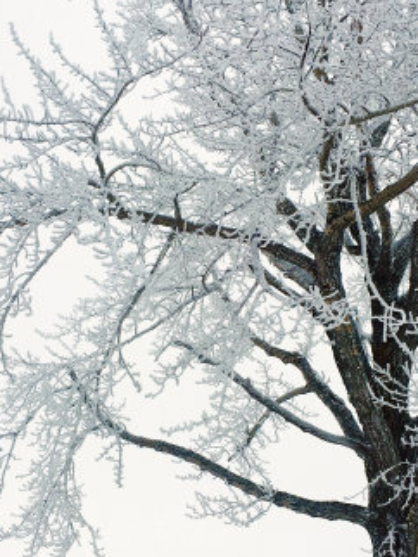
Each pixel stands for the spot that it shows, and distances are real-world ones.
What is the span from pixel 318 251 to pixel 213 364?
5.91 ft

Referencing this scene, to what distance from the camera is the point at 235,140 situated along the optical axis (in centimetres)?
685

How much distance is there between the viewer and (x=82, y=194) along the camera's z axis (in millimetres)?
6275

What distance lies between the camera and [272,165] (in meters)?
6.94

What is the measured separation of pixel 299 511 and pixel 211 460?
1061 millimetres

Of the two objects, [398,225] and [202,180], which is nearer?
[202,180]

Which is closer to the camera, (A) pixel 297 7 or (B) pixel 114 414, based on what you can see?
(A) pixel 297 7

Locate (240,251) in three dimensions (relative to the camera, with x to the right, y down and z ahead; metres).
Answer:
(0.29, -0.24, 7.29)

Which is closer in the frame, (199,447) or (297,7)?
(297,7)

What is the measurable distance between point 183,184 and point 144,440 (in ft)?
9.85

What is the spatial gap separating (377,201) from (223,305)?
85.1 inches

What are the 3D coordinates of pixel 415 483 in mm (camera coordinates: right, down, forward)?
(1987, 1970, 7489)

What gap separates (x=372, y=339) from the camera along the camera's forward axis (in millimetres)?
8757

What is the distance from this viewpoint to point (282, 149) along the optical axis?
670 cm

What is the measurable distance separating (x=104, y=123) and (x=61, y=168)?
50 cm

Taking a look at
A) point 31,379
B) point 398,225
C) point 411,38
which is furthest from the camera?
point 398,225

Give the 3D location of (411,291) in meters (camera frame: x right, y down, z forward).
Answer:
(2.16, 0.14, 8.43)

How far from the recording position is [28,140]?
659cm

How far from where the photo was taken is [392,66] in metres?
6.57

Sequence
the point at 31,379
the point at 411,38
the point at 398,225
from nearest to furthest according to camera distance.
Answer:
the point at 411,38 → the point at 31,379 → the point at 398,225

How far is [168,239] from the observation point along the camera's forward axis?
7364 mm

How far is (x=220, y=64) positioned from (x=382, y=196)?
1.98 meters

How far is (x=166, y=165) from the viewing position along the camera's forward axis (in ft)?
22.3
